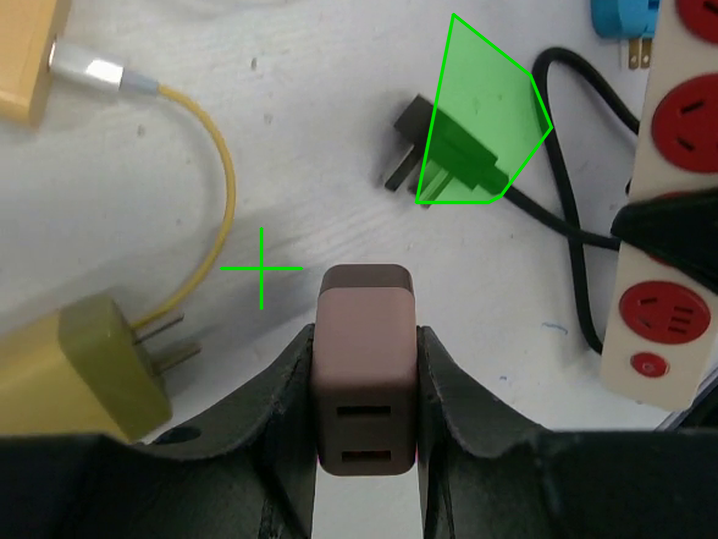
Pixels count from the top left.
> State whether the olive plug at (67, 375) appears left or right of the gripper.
left
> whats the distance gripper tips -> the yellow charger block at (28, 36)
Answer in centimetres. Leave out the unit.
11.5
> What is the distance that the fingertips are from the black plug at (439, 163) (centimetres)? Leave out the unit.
6.7
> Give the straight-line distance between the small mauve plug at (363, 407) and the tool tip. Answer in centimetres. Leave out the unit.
3.7
